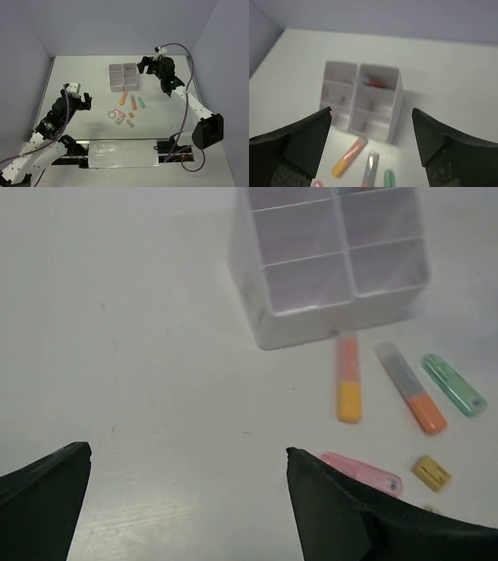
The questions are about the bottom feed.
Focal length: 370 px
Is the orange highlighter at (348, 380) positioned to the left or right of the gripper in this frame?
Right.
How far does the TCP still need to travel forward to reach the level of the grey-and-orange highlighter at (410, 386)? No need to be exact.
20cm.
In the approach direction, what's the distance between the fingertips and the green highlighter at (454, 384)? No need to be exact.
21cm.
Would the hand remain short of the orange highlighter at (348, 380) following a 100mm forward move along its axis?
Yes.
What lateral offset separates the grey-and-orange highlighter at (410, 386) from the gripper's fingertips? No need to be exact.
Right: 24cm.
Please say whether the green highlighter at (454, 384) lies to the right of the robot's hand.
Yes.
